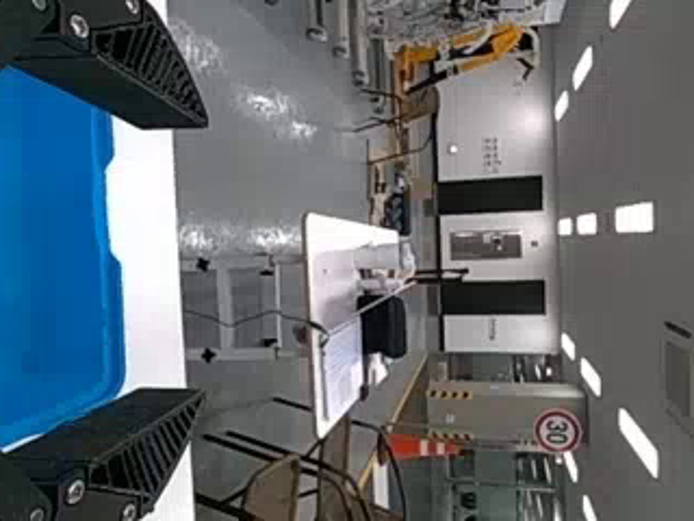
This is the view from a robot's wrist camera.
nearest pick (pixel 243,372, pixel 551,285)	pixel 243,372
measured depth of pixel 345,94 (feet)	13.3
measured depth of pixel 239,77 (feet)	7.8
